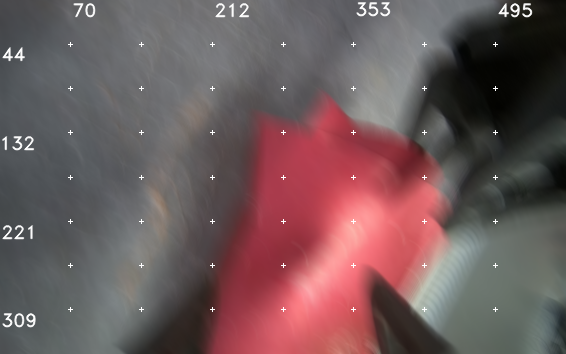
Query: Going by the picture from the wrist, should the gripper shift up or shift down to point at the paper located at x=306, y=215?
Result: Up
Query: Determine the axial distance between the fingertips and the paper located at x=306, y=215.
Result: ~3 cm
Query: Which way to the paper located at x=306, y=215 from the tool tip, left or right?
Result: Right
